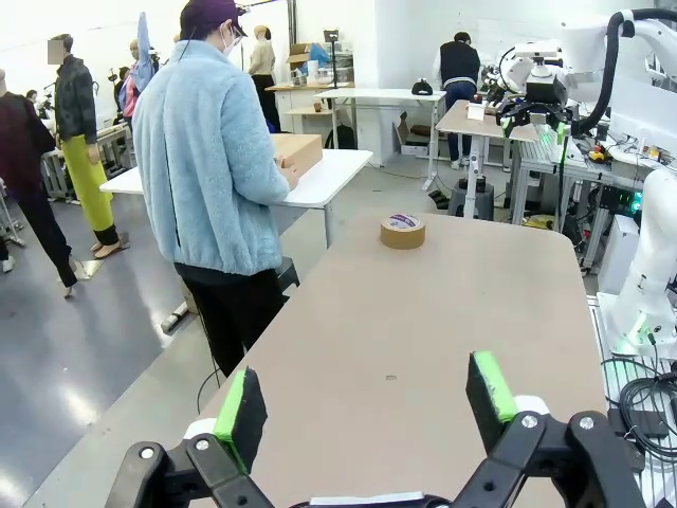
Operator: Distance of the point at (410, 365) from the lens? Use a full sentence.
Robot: Measured from the camera, the point at (410, 365) is 58.2 centimeters away.
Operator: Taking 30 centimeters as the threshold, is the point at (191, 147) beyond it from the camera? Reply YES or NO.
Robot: YES
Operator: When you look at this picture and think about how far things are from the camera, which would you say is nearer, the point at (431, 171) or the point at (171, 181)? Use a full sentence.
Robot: Of the two, the point at (431, 171) and the point at (171, 181), the one nearest the camera is the point at (171, 181).
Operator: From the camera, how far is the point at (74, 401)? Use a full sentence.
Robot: The image puts the point at (74, 401) at a depth of 151.5 centimeters.
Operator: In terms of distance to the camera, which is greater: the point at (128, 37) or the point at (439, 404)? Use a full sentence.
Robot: Measured from the camera, the farther of the point at (128, 37) and the point at (439, 404) is the point at (128, 37).
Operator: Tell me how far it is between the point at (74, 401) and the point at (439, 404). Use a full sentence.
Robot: The distance from the point at (74, 401) to the point at (439, 404) is 184.9 centimeters.
